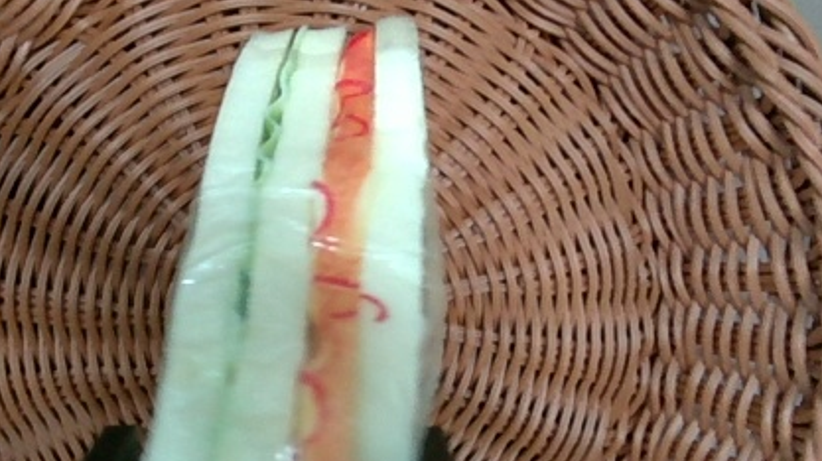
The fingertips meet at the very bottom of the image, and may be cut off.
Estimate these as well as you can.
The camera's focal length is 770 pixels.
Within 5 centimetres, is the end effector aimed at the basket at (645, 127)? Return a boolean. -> False
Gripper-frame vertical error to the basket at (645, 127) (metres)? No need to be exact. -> 0.07 metres up.
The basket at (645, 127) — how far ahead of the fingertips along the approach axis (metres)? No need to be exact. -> 0.07 metres.
